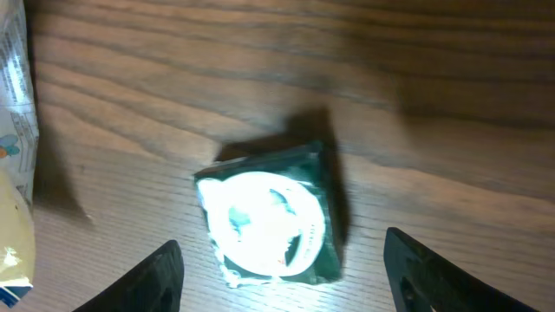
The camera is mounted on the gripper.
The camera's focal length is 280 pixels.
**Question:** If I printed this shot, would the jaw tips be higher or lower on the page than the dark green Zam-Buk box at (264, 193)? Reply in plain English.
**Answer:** In the shot, the jaw tips appear lower than the dark green Zam-Buk box at (264, 193).

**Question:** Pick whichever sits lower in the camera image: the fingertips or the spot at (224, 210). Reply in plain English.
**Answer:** The fingertips are lower in the camera image.

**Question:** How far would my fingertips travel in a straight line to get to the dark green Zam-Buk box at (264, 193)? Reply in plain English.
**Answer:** Approximately 3.7 cm.

